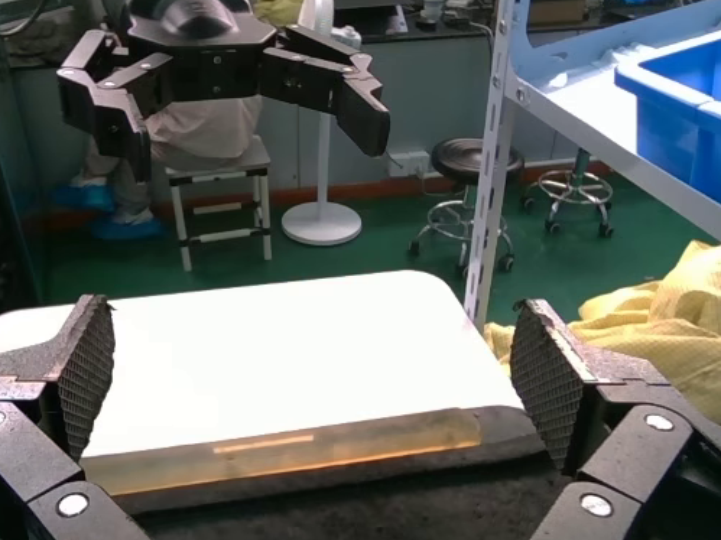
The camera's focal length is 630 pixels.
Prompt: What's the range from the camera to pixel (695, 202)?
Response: 45.2 cm

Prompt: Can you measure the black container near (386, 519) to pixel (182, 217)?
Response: 200.6 cm

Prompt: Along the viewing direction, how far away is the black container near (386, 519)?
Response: 48.7 cm

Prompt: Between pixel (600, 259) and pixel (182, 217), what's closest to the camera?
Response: pixel (182, 217)

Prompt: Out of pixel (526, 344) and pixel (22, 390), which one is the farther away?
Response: pixel (526, 344)

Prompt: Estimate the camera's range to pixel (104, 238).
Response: 266.3 cm

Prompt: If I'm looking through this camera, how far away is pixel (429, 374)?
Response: 66.0 cm

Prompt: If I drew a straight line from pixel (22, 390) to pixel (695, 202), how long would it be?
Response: 45.3 cm

